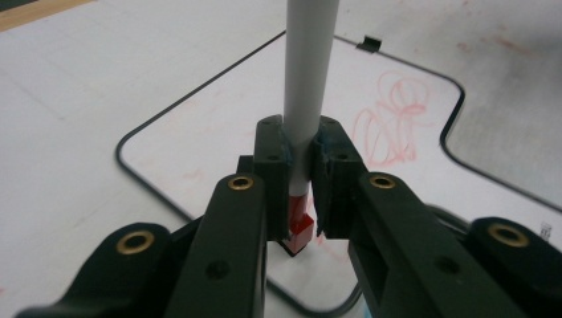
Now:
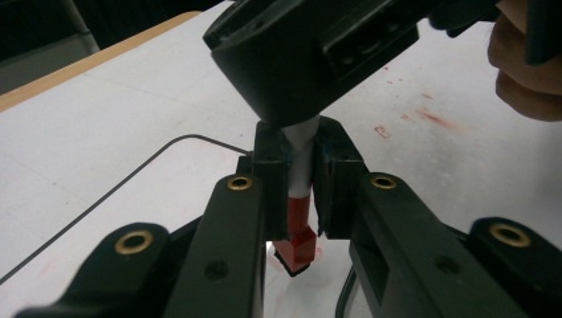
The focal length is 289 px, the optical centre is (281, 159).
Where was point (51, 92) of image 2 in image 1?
out of view
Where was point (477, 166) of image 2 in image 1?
[541, 79]
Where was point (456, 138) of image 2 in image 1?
[525, 59]
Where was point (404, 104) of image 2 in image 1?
[481, 31]
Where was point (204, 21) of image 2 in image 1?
out of view
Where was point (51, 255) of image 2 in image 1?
[216, 86]
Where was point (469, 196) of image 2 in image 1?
[534, 95]
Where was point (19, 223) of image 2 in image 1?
[178, 67]
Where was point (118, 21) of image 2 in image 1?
out of view
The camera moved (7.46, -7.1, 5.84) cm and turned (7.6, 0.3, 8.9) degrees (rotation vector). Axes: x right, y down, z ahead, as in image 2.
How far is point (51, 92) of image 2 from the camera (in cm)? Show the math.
Match in image 1: out of view, so can't triangulate
Depth ≈ 31.4 cm
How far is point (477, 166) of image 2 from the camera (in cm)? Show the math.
Match in image 1: (541, 79)
Lens distortion: small
With the camera's turn undone = (541, 79) rotated by (-7.6, -0.3, -8.9) degrees = (517, 82)
Shift in y = 82 - 166 = -84 px
Pixels from centre = 82 - 159 = -77 px
Depth = (focal length × move down - pixels from centre × move ahead) / shift = (289 × (-7.1) - (-77) × 5.84) / (-84) = (-2051.9 - (-449.68)) / (-84) = -1602.22 / (-84) = 19.1 cm
